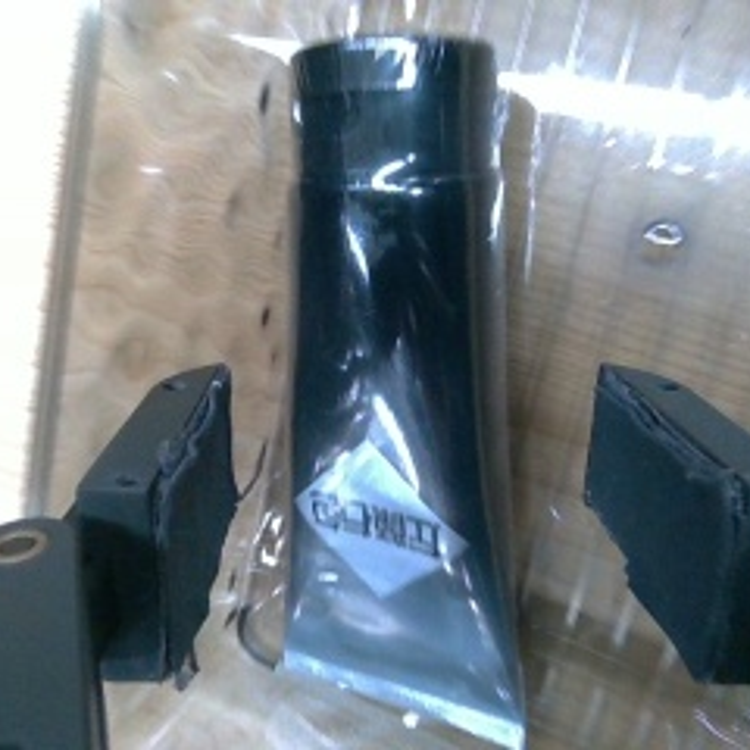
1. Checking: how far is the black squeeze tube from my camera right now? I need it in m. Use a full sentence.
In camera coordinates, the black squeeze tube has a depth of 0.140 meters.
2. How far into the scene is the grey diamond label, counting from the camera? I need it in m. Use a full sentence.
From where the picture was taken, the grey diamond label is about 0.138 meters away.
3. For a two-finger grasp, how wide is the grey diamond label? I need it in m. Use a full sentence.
A gripper closing on the grey diamond label needs an opening of about 0.028 meters.
